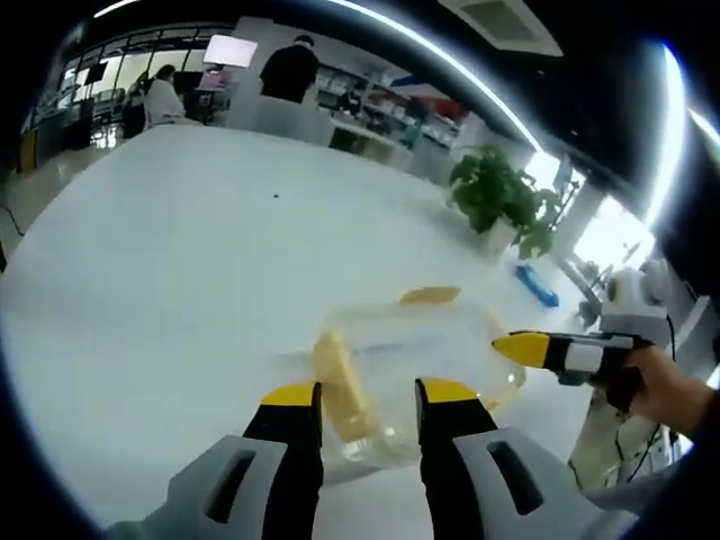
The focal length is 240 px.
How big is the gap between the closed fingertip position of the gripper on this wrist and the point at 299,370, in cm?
8.0

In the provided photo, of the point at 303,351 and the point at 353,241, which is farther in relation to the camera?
the point at 353,241

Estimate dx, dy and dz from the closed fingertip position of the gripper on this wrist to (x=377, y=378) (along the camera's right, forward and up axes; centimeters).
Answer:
(1.2, 7.6, -4.8)

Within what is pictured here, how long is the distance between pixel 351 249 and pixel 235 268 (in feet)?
0.564

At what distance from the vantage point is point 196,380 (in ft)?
0.418

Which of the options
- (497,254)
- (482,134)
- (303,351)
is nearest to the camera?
(303,351)

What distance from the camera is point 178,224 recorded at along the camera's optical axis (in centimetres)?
23.4

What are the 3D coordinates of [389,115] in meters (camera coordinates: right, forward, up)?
(0.493, 4.309, 3.306)

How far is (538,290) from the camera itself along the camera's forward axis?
1.854ft

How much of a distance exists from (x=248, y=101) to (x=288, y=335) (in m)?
0.937

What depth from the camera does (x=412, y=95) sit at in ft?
13.582

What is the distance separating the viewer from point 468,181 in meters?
0.610

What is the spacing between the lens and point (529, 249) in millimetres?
616

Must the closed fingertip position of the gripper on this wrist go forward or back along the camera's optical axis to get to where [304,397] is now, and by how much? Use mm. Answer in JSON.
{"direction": "back", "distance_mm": 40}

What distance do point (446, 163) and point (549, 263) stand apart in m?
3.923

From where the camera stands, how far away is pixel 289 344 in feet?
0.629

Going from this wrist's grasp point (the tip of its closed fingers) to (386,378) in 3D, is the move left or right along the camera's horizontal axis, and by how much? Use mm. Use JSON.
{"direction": "right", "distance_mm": 21}

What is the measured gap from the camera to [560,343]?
0.133 metres

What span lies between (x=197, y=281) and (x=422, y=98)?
5.769m

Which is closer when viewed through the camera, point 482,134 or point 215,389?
point 215,389

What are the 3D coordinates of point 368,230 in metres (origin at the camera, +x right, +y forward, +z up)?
(0.003, 0.423, 0.071)

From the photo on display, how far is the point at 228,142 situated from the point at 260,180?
0.326m

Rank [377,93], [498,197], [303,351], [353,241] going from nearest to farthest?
[303,351]
[353,241]
[498,197]
[377,93]

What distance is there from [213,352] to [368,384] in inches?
5.29

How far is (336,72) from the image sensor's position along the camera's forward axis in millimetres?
3394

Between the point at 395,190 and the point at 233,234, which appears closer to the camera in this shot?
the point at 233,234

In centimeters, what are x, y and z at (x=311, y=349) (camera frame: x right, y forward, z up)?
(-4.9, 19.7, -7.0)
